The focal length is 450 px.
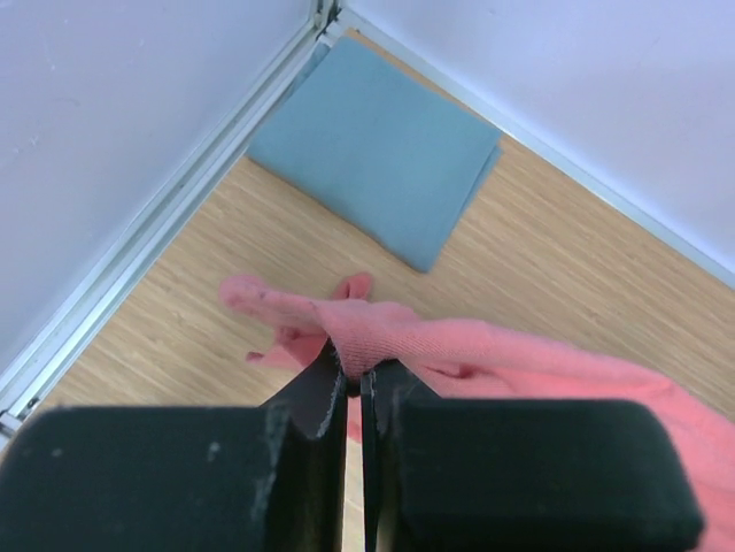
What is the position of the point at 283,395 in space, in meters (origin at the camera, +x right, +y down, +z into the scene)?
(-0.017, 0.023, 0.088)

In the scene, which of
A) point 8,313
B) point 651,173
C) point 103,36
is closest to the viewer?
point 103,36

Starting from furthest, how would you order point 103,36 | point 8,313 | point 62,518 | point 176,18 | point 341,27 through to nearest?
point 341,27 > point 8,313 > point 176,18 > point 103,36 > point 62,518

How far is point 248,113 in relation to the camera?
566 mm

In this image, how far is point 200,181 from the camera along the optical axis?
1.738 ft

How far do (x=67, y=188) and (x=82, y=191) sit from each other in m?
0.02

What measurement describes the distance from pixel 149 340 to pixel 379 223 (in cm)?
28.5

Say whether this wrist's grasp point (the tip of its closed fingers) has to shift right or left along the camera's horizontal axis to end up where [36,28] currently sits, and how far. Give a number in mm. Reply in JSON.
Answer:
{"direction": "left", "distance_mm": 209}

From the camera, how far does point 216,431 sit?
1.28 inches

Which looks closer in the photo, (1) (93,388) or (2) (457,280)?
(1) (93,388)

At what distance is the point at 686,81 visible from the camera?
48.3 cm

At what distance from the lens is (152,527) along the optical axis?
2.9 centimetres

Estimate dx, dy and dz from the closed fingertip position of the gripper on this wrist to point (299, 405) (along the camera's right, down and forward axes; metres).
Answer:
(-0.009, 0.005, -0.068)

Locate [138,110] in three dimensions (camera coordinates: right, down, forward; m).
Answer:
(-0.217, -0.158, 0.422)

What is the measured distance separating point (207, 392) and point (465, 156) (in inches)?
16.60

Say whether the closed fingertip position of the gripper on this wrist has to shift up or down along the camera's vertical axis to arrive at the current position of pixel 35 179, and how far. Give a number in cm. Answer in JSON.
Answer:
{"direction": "up", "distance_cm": 9.7}

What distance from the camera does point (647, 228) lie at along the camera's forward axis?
0.65 metres

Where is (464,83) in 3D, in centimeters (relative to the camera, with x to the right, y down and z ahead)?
(13.7, -27.8, 64.1)

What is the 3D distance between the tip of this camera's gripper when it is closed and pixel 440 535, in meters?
0.12

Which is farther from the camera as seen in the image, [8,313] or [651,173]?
[651,173]

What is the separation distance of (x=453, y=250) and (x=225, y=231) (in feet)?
0.91

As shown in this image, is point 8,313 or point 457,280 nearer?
point 8,313

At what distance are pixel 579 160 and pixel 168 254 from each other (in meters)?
0.56

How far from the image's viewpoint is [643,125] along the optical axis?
550mm

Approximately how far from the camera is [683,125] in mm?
524

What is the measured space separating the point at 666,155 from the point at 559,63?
0.595ft

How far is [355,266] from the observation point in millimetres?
539
